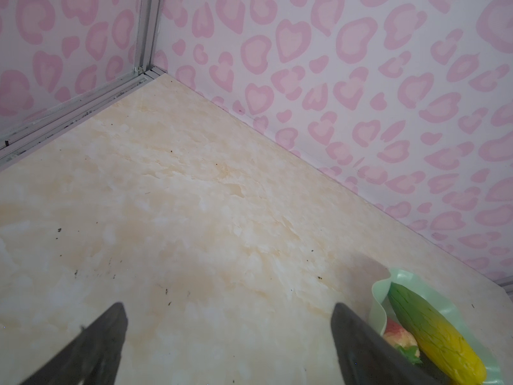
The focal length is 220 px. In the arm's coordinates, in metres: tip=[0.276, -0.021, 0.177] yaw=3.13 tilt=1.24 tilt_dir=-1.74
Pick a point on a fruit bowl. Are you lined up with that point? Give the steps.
Fruit bowl: at (402, 277)
Spot straight below the gripper: (151, 363)
Gap right in the image ≈ 0.377 m
Gap up in the image ≈ 0.116 m
Image right, in the arm's axes = (cos(yaw), sin(yaw)) = (cos(3.13), sin(3.13)) = (-1.000, 0.012)
Image up, in the arm's axes = (-sin(yaw), cos(yaw)) = (-0.012, -1.000)
Move = gap right * image right + gap up * image up = 0.377 * (-1.000, 0.012) + 0.116 * (-0.012, -1.000) = (-0.378, -0.111) m
New position = tip + move = (0.276, -0.021) + (-0.378, -0.111) = (-0.102, -0.132) m
Distance to move = sqrt((-0.378)^2 + (-0.111)^2) = 0.394 m
Lined up (within 0.02 m)? 0.394 >= 0.02, so no
